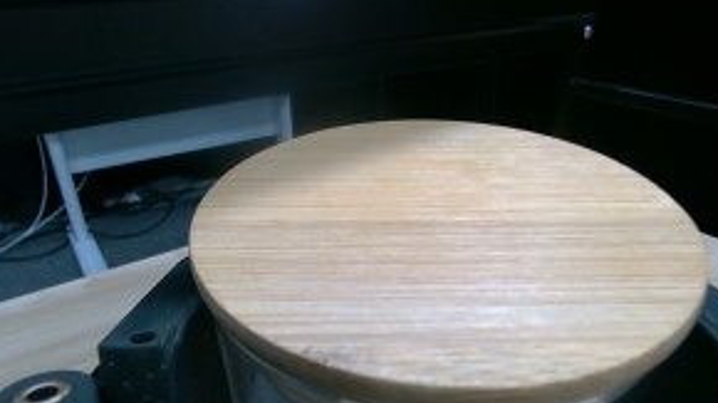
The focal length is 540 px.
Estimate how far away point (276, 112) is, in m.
2.066
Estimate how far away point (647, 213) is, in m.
0.082
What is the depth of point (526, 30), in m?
0.348
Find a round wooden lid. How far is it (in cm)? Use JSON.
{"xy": [444, 265], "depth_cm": 7.1}
